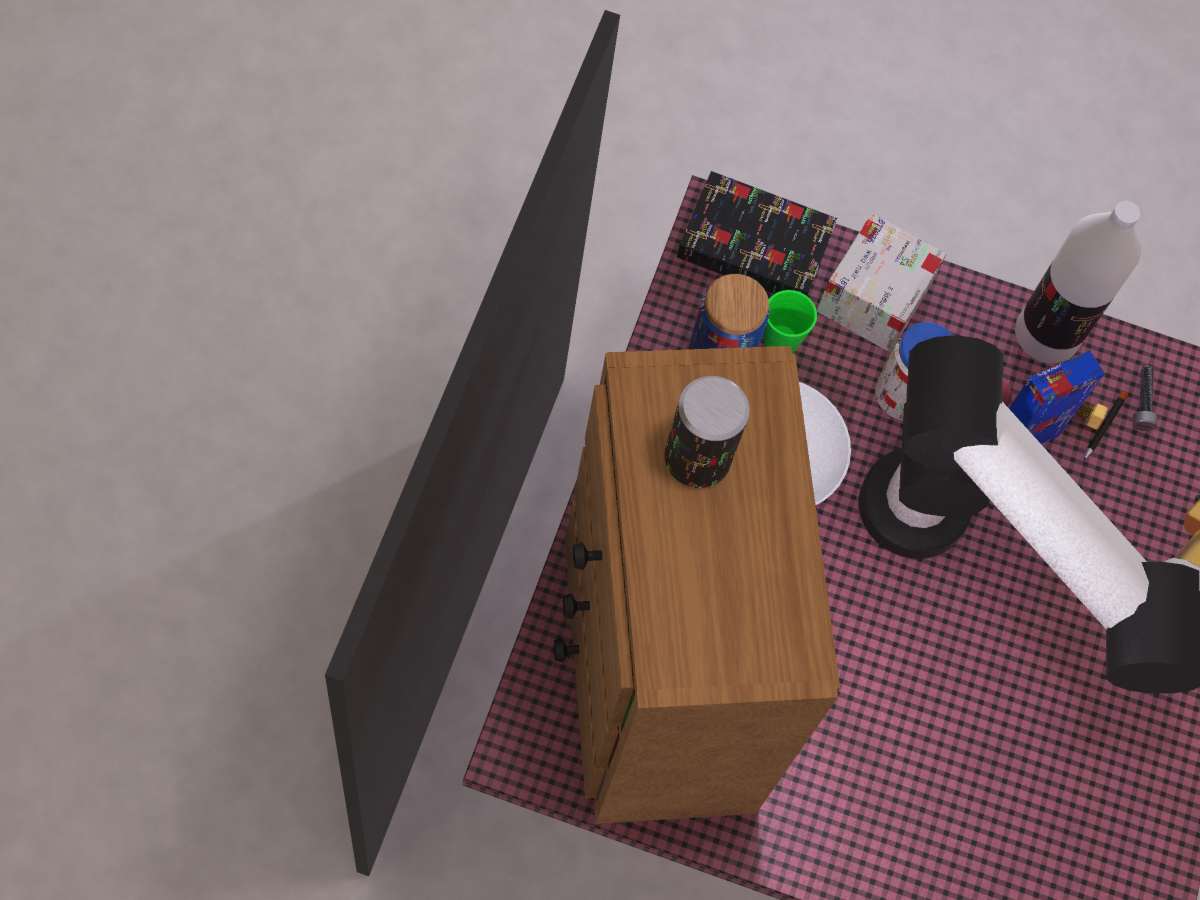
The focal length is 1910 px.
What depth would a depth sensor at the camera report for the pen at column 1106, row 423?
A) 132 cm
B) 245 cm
B) 245 cm
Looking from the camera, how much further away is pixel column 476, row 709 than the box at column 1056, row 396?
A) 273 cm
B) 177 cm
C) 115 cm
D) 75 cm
D) 75 cm
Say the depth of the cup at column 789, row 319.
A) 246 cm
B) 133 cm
A) 246 cm
